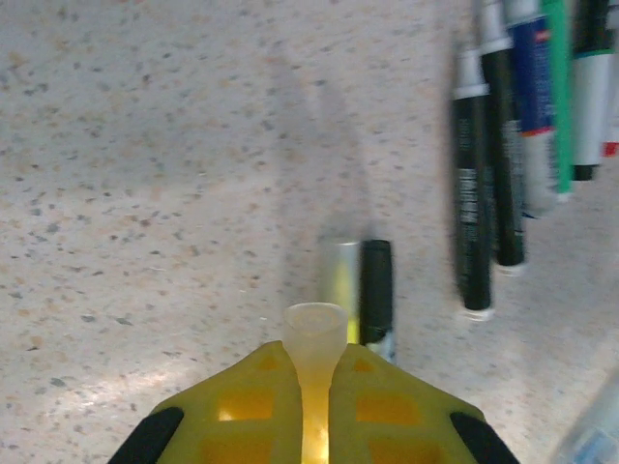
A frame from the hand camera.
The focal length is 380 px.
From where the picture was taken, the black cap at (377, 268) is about 17 cm away.
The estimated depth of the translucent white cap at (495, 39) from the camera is 17 cm.
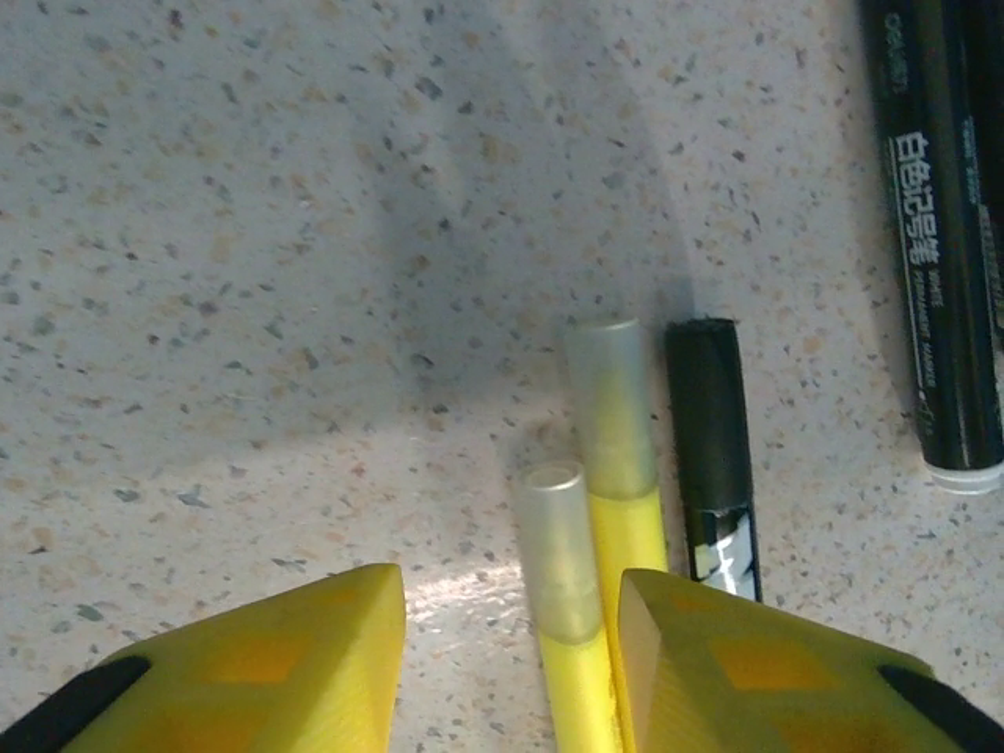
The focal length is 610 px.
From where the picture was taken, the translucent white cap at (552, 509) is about 13 cm away.
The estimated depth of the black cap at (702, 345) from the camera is 12 cm.
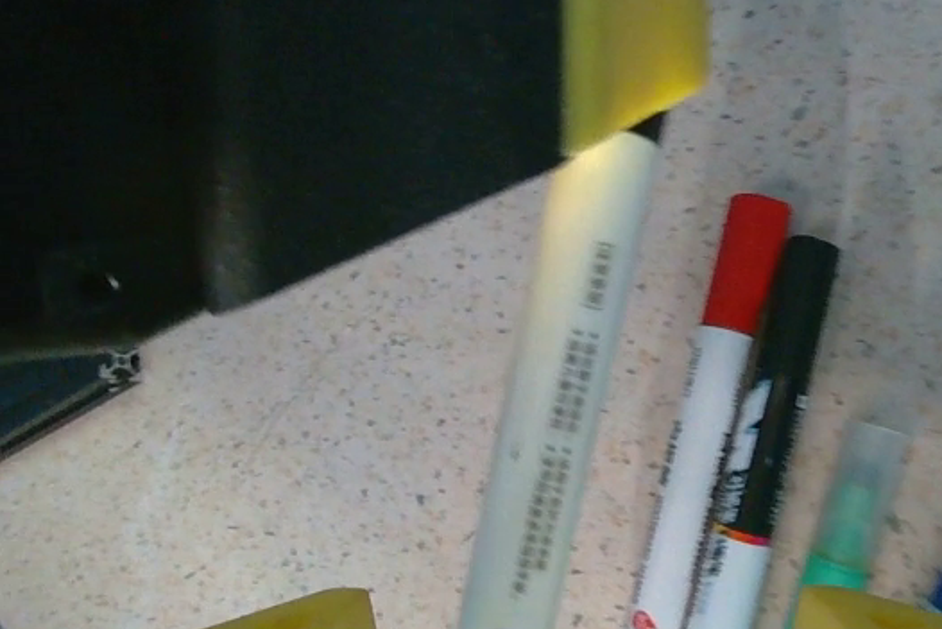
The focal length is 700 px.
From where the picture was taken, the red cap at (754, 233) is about 19 cm away.
